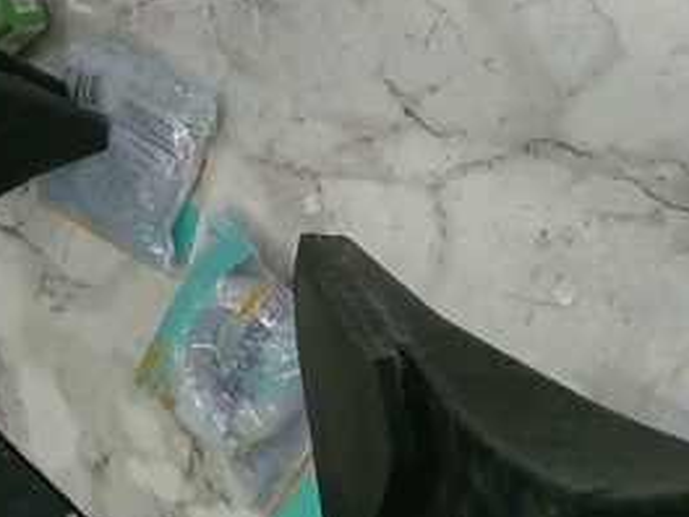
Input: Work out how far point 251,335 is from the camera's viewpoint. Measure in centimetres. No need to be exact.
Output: 32 cm.
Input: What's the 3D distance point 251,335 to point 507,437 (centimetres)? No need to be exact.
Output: 25 cm.
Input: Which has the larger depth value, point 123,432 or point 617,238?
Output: Point 123,432.
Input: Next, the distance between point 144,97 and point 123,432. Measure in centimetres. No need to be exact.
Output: 12 cm.
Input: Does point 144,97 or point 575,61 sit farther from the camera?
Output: Point 144,97.
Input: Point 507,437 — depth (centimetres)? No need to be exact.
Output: 8 cm.
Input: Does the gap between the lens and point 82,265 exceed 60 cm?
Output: No.
